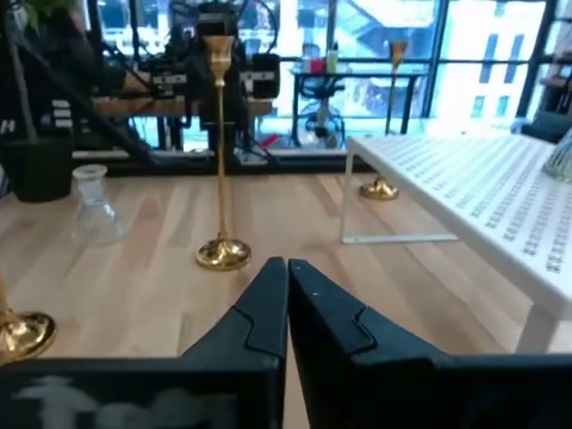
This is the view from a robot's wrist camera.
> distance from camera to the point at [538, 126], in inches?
Close to 130.0 inches.
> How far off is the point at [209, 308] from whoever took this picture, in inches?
Roughly 14.5 inches from the viewpoint.
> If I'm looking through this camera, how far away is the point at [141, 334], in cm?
It's roughly 33.0 centimetres from the lens.
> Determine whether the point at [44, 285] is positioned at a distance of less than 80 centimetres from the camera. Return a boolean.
True
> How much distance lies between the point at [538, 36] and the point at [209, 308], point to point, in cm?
About 422.2 centimetres, straight-line.
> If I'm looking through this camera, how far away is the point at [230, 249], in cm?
Around 45.1 centimetres.
